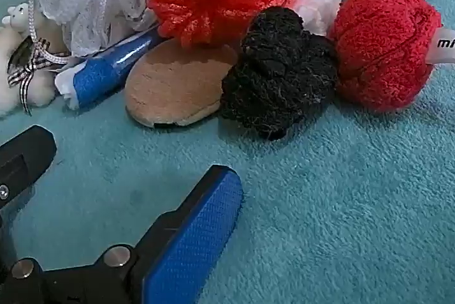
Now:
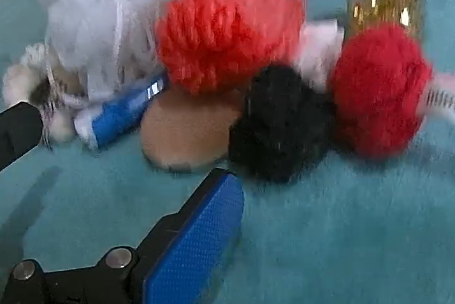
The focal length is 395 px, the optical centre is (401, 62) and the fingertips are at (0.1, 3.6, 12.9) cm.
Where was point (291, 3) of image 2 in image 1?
out of view
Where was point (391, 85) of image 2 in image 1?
[398, 33]
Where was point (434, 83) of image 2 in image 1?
[444, 31]
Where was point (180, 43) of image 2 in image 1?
out of view
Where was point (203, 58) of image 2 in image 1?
[198, 4]
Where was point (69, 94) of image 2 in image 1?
[52, 53]
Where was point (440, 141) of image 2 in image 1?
[446, 98]
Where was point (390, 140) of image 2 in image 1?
[397, 91]
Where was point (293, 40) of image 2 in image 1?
out of view
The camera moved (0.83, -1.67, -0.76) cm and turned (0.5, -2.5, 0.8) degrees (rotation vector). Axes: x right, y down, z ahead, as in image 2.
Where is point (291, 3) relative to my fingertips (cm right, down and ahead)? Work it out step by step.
Match in image 1: out of view, so can't triangulate
Depth ≈ 16.0 cm
Right of the camera ≈ -4.6 cm
Down from the camera ≈ -2.5 cm
Offset = (right, down, depth) − fingertips = (-4.6, -2.5, 16.0) − (0.1, 3.6, 12.9) = (-4.7, -6.1, 3.1) cm
Between the fingers? no
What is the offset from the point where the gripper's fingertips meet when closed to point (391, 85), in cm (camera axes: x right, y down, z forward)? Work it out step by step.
Match in image 1: (398, 33)
Lens distortion: small
Corrected for the turn = (398, 33) rotated by (-0.5, 2.5, -0.8) degrees = (415, 36)
Shift in y = 36 − 85 = -49 px
Pixels from centre = 36 − 62 = -26 px
Depth = (focal length × move down − pixels from centre × move ahead) ÷ shift = (395 × (-1.67) − (-26) × (-0.76)) ÷ (-49) = (-659.65 − 19.76) ÷ (-49) = -679.41 ÷ (-49) = 13.9 cm
Right of the camera = (x − centre x) × depth ÷ focal length = (391 − 401) × 13.9 ÷ 395 = -0.4 cm
Down from the camera = (y − centre y) × depth ÷ focal length = (85 − 62) × 13.9 ÷ 395 = 0.8 cm
Offset = (right, down, depth) − fingertips = (-0.4, 0.8, 13.9) − (0.1, 3.6, 12.9) = (-0.5, -2.8, 1.0) cm
Between the fingers? no
